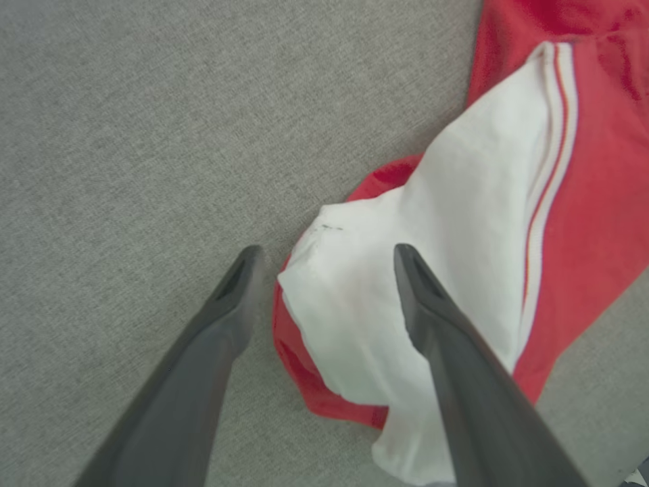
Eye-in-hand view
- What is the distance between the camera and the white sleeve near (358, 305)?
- Roughly 11.5cm
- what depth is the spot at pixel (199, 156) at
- Roughly 14.5cm
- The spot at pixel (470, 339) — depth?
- Roughly 7.3cm
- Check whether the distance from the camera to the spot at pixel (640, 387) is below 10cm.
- No
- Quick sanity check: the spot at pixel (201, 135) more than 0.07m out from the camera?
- Yes
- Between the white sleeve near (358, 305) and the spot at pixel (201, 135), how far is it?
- Roughly 10.1cm
